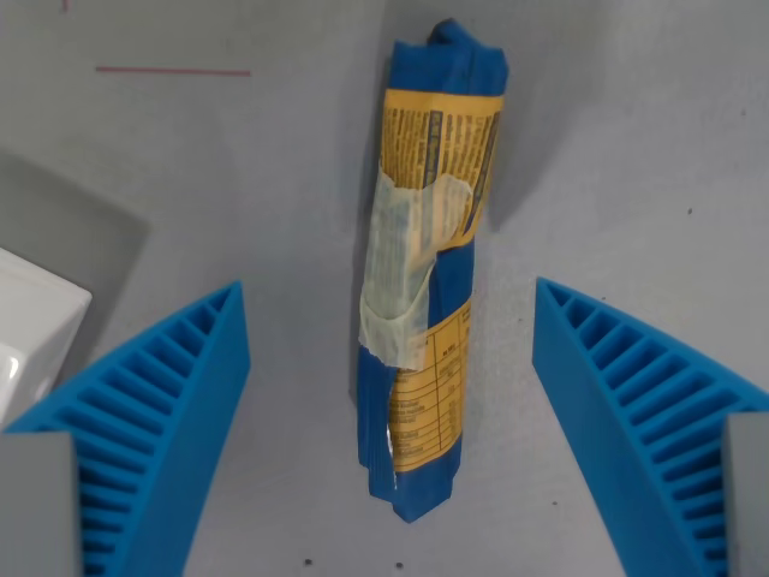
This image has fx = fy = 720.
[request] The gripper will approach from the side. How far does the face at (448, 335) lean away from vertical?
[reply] About 39°
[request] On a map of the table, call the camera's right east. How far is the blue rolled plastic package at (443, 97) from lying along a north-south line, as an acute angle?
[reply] About 1°
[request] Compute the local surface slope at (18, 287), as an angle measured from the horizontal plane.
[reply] About 90°
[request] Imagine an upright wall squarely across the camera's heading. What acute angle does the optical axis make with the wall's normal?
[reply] About 67°
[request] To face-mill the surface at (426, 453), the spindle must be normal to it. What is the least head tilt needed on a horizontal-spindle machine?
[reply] About 59°
